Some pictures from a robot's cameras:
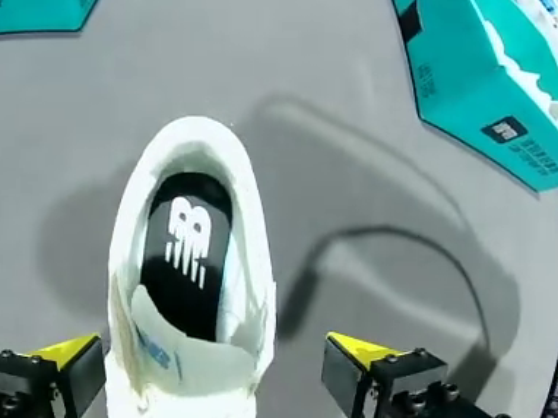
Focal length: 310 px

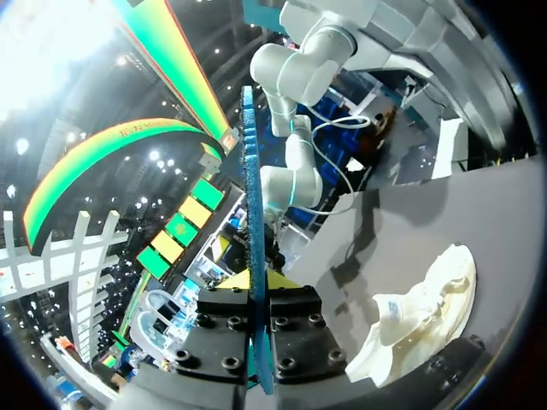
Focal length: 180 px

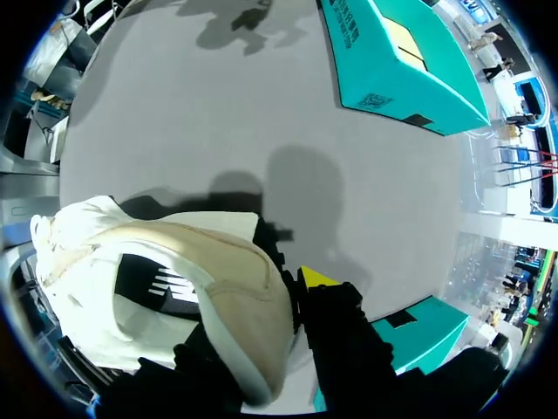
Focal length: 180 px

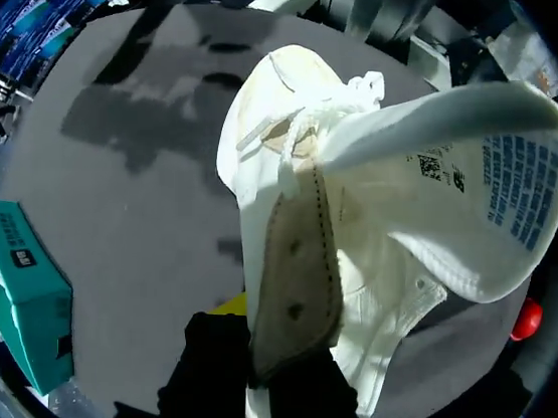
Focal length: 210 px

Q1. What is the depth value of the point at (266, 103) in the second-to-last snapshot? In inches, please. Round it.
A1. Approximately 9 inches.

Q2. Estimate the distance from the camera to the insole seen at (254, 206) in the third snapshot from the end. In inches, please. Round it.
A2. Approximately 4 inches.

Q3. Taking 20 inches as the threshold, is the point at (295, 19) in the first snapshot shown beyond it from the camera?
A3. No.

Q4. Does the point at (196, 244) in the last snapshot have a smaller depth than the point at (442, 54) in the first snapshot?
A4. Yes.

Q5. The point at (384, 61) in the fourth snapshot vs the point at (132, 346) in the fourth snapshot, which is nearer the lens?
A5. The point at (132, 346) in the fourth snapshot.

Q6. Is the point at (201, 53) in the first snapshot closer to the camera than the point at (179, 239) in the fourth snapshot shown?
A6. No.

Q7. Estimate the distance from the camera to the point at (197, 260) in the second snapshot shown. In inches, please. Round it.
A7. Approximately 264 inches.

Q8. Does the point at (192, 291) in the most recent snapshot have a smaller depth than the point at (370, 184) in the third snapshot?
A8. Yes.

